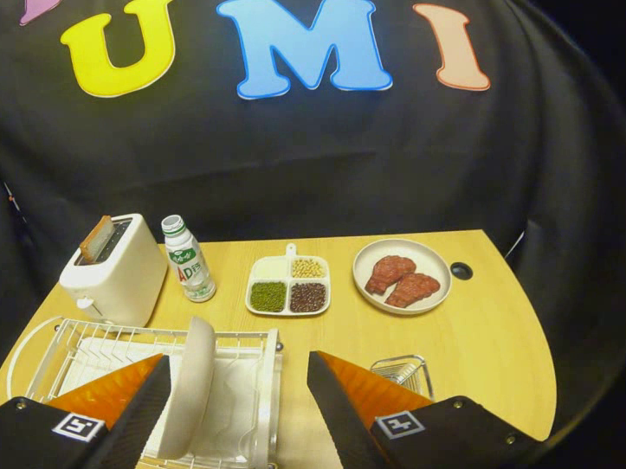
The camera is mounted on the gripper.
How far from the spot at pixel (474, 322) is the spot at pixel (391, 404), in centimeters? ~46.1 centimeters
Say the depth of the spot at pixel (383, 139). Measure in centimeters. ~61.6 centimeters
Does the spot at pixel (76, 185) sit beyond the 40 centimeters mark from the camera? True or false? True
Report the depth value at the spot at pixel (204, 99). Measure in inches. ~19.8 inches
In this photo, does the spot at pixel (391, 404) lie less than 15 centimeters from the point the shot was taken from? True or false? True
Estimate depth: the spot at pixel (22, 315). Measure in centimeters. ~51.7 centimeters
